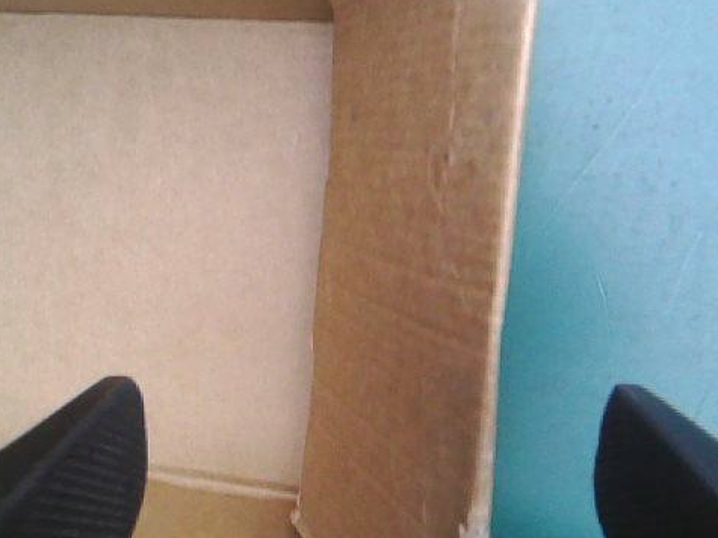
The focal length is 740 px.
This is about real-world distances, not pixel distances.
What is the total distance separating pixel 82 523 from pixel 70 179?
0.690ft

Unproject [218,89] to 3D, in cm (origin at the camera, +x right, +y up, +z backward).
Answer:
(-5.1, 6.5, -27.0)

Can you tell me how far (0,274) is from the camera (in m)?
0.29

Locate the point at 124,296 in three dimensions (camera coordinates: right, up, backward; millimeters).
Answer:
(-89, -11, -286)

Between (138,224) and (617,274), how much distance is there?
174 mm

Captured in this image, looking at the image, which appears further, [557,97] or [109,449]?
[557,97]

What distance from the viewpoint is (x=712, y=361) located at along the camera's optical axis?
0.25 m

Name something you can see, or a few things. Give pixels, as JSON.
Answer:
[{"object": "wall", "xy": [427, 289]}]

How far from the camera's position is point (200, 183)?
27.5cm

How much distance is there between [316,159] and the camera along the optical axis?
26.5 cm

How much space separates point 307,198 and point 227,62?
0.06 meters

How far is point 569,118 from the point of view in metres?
0.25

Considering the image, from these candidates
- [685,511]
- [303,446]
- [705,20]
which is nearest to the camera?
[685,511]

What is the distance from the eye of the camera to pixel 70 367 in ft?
0.96

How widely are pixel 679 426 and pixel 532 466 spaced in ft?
0.55

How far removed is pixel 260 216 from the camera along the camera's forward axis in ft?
0.89

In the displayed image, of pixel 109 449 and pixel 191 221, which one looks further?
pixel 191 221

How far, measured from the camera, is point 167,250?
0.28 meters
